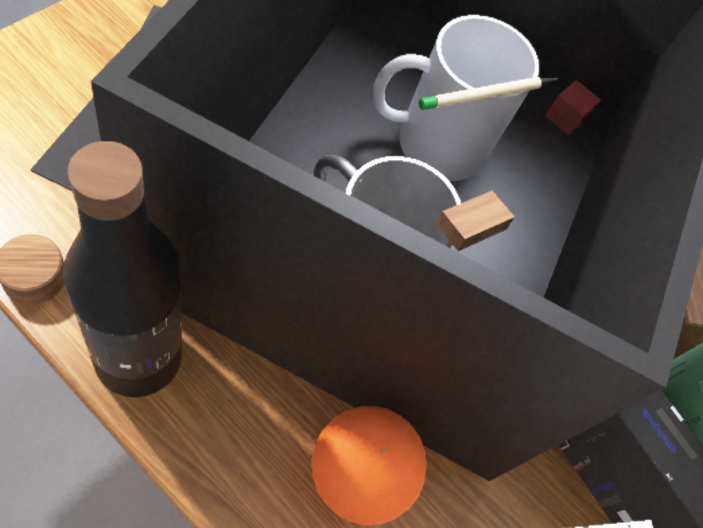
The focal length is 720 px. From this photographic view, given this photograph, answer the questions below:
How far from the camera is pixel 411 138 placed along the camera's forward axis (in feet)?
2.008

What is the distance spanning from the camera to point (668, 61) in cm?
59.6

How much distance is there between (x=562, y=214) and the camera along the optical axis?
63.6 cm

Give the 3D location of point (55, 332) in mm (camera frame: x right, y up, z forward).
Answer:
(-206, -47, 504)

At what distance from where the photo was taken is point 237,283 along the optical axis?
444 millimetres

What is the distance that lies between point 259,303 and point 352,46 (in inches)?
12.85

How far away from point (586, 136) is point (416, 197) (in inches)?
9.04

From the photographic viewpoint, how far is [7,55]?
0.601 m

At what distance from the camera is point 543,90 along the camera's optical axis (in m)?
0.701

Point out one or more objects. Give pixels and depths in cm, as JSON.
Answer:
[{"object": "cube", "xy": [573, 107], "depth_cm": 65.7}, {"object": "pen", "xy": [482, 93], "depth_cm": 51.9}, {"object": "mug", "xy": [472, 121], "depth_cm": 55.7}, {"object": "cylinder", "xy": [30, 268], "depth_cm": 49.5}]

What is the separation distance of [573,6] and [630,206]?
24.2 centimetres

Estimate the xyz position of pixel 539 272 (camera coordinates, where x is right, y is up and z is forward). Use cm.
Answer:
(15.7, -0.7, 60.3)

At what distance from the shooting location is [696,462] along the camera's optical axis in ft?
1.507

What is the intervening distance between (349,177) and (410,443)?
0.625 ft

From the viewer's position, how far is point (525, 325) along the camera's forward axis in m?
0.337
